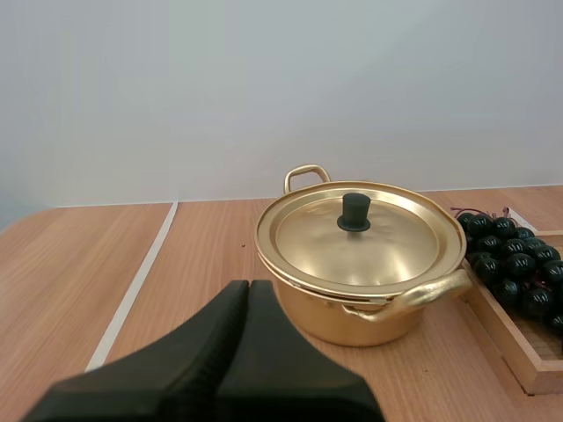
- range to the pot seen at (352, 311): 22.8 centimeters
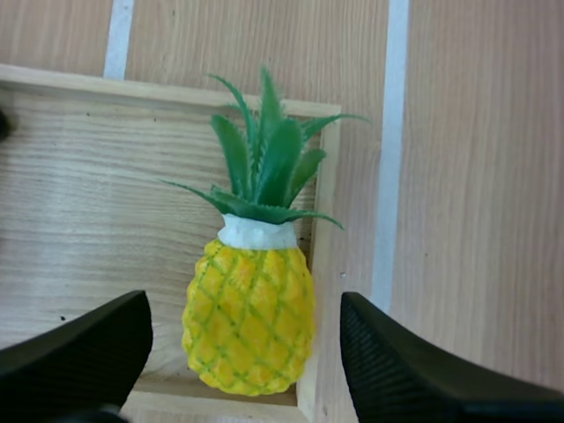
- range to the point at (470, 323): 19.5 centimeters
